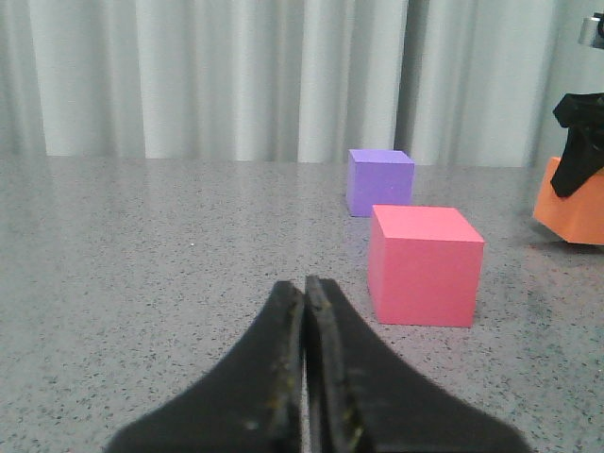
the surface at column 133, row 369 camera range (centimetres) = 25
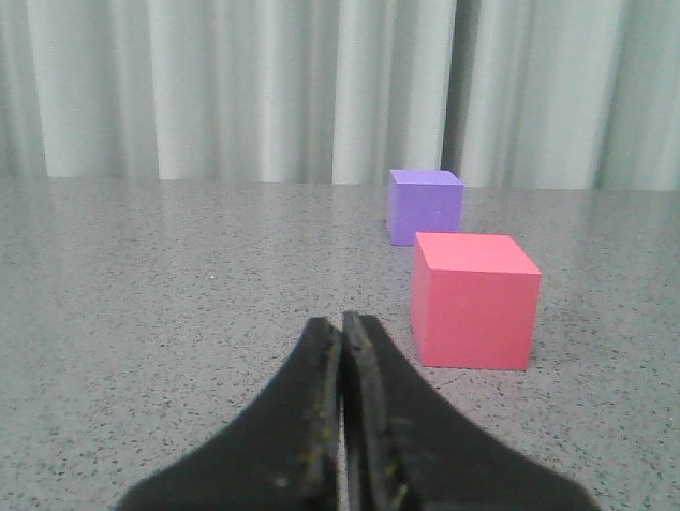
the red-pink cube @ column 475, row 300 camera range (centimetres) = 29
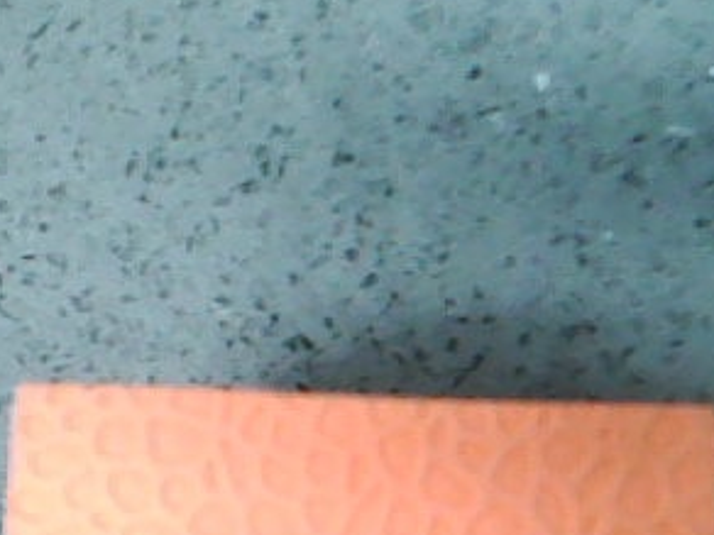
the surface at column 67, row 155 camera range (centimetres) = 20
